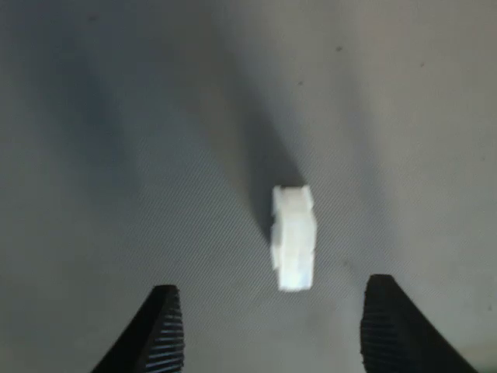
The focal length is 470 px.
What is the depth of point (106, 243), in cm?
16.3
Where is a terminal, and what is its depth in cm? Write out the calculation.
Position in the image: (293, 239)
Edge pixels: (293, 186), (293, 291)
Span in the image = 291 - 186 = 105 px
Real span ≈ 3.3 cm
Depth = focal length × real span / span in the image = 470 × 3.3 / 105 = 14.8 cm
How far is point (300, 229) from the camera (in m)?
0.140
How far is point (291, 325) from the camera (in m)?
0.181
